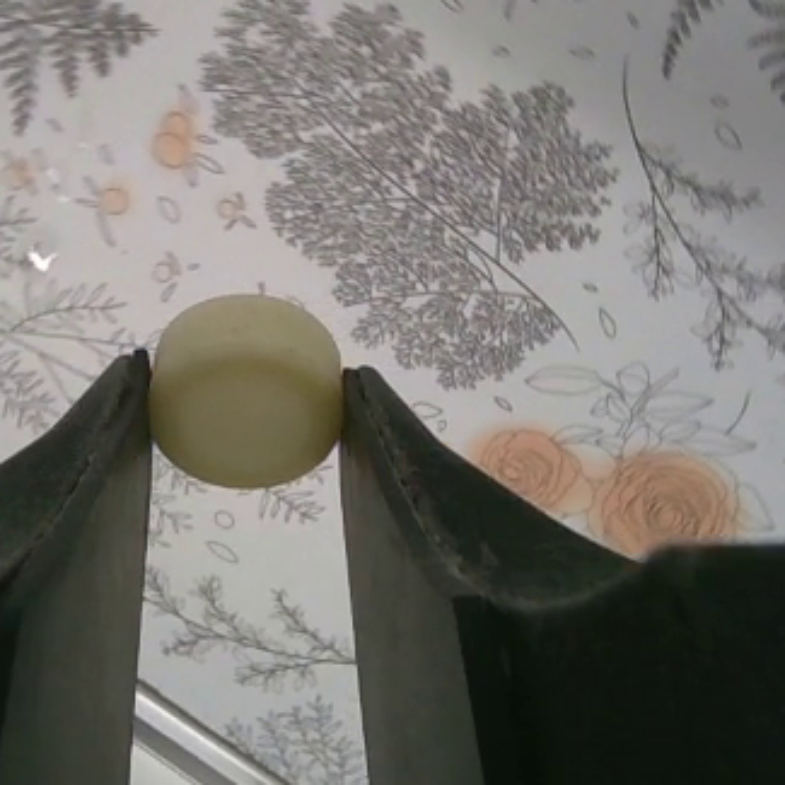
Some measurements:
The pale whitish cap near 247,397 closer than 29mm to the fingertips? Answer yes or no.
Yes.

